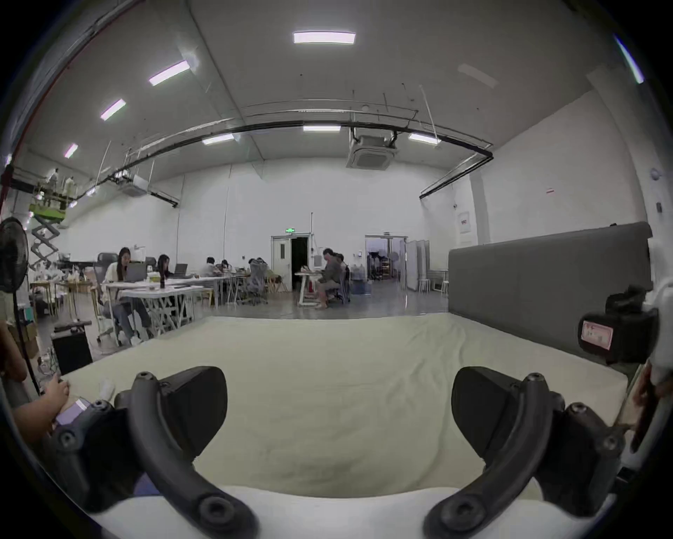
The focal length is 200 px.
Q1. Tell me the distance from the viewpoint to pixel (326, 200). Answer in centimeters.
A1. 721.7 centimeters

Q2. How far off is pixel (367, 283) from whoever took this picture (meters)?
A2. 6.417 meters

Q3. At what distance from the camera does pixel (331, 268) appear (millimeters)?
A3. 4199 millimeters

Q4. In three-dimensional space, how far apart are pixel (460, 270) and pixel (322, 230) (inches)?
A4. 246.5 inches

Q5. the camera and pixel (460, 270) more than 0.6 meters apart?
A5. Yes

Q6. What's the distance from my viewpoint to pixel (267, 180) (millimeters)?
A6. 7002 millimeters

